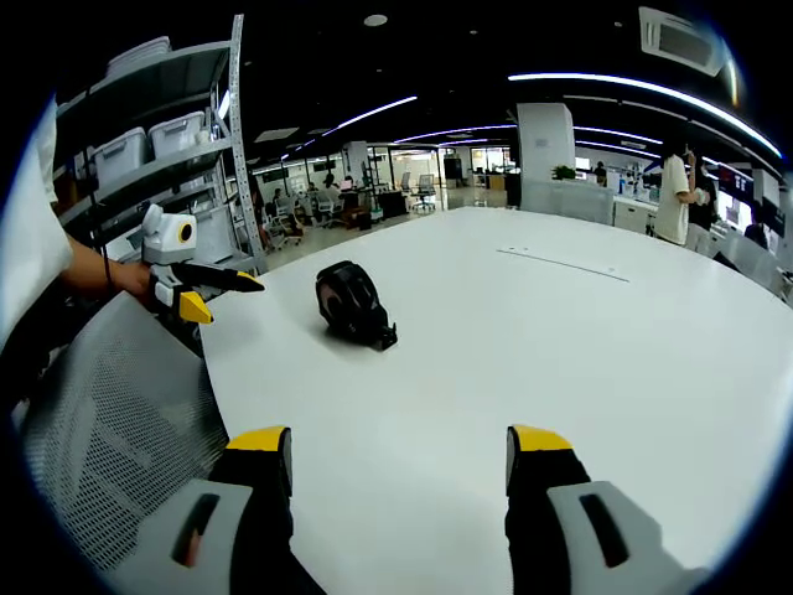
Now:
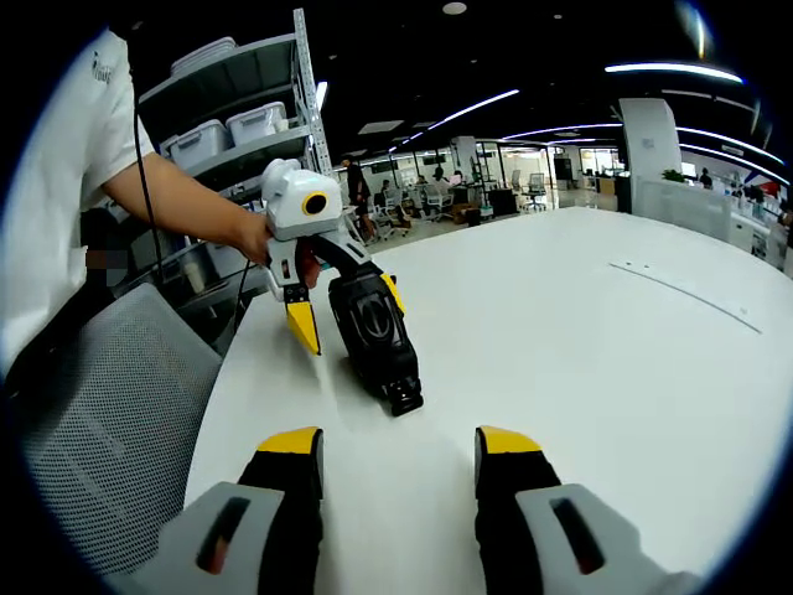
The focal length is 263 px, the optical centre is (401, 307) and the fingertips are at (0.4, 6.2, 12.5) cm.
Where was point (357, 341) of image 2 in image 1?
[350, 308]
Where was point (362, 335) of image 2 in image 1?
[356, 303]
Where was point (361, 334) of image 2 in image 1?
[356, 302]
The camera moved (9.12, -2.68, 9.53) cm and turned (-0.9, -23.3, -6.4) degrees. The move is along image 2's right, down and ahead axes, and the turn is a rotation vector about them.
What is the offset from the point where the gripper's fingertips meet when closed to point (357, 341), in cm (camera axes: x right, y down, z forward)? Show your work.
Same point in image 1: (350, 308)
Lens distortion: small
With the camera's turn undone = (350, 308) rotated by (0.9, 23.3, 6.4) degrees = (459, 304)
Disparity in x = 459 - 357 = 102 px
Pixels from centre = 459 - 401 = 58 px
Depth = (focal length * move right - pixels from centre * move ahead) / disparity = (263 * 9.12 - 58 * 9.53) / 102 = (2398.56 - 552.74) / 102 = 1845.82 / 102 = 18.1 cm
Right of the camera = (x - centre x) * depth / focal length = (357 - 401) * 18.1 / 263 = -3.0 cm
Down from the camera = (y - centre y) * depth / focal length = (341 - 307) * 18.1 / 263 = 2.3 cm
From the fingertips = (right, down, depth) - fingertips = (-3.0, 2.3, 18.1) - (0.4, 6.2, 12.5) = (-3.4, -3.9, 5.6) cm
Is that point where the fingertips would close? no
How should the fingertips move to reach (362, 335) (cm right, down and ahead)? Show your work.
Same point in image 1: (356, 303)
Lens distortion: small
With the camera's turn undone = (356, 303) rotated by (0.9, 23.3, 6.4) degrees = (465, 300)
Disparity in x = 465 - 362 = 103 px
Pixels from centre = 465 - 401 = 64 px
Depth = (focal length * move right - pixels from centre * move ahead) / disparity = (263 * 9.12 - 64 * 9.53) / 103 = (2398.56 - 609.92) / 103 = 1788.64 / 103 = 17.4 cm
Right of the camera = (x - centre x) * depth / focal length = (362 - 401) * 17.4 / 263 = -2.6 cm
Down from the camera = (y - centre y) * depth / focal length = (335 - 307) * 17.4 / 263 = 1.9 cm
From the fingertips = (right, down, depth) - fingertips = (-2.6, 1.9, 17.4) - (0.4, 6.2, 12.5) = (-3.0, -4.3, 4.9) cm
Is that point where the fingertips would close? no
